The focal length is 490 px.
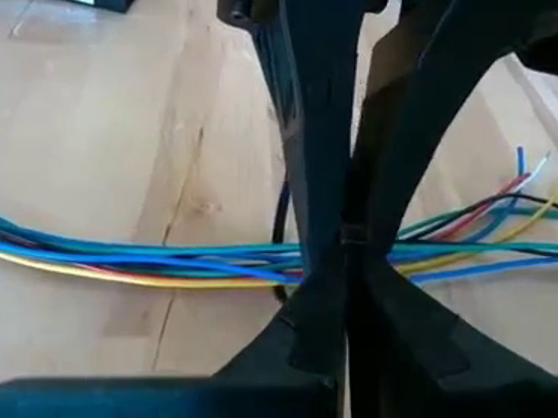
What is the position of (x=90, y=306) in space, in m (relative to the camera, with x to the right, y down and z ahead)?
(-0.066, 0.034, 0.176)

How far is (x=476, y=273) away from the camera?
0.212 meters

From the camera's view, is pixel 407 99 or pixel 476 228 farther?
pixel 476 228

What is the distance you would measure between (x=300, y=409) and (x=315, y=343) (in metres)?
0.032

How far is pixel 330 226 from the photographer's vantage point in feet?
0.409

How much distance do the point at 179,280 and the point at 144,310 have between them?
16 mm

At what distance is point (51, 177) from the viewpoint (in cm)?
20.9

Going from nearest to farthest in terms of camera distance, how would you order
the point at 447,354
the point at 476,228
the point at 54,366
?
the point at 447,354 < the point at 54,366 < the point at 476,228

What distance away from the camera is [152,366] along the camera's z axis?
168mm

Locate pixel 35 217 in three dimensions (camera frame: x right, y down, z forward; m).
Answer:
(-0.095, 0.003, 0.195)

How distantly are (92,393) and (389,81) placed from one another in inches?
4.22

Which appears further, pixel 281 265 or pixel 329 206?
pixel 281 265

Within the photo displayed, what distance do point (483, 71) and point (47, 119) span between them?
7.70 inches

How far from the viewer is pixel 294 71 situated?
109mm

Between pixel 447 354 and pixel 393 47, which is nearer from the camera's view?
pixel 447 354

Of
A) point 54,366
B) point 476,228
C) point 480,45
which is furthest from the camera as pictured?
point 476,228

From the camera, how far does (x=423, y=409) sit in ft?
0.200

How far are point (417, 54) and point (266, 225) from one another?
11.4 centimetres

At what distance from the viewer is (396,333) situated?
71 millimetres

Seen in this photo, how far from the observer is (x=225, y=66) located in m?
0.281

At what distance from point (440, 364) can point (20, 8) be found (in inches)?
12.40

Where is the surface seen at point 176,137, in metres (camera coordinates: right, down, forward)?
(-0.049, -0.035, 0.236)

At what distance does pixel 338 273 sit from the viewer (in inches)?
3.73
